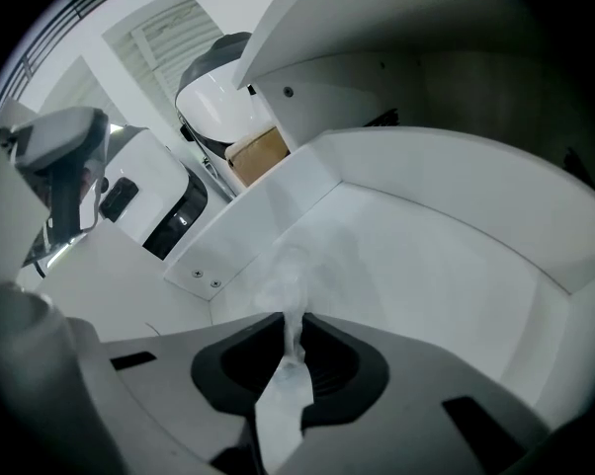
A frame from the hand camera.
I want to know how far the point at <384, 313> is from the camera. Use cm.
Answer: 9.9
Give me the range from the camera to the point at <234, 273>. Use cm.
Answer: 20.7
How far would I have to move to get from the point at <286, 196> to the point at <234, 273> in a straight line? Use cm.
Answer: 13.3
Need depth of the point at <339, 197> from the camera. Use cm.
Answer: 20.1
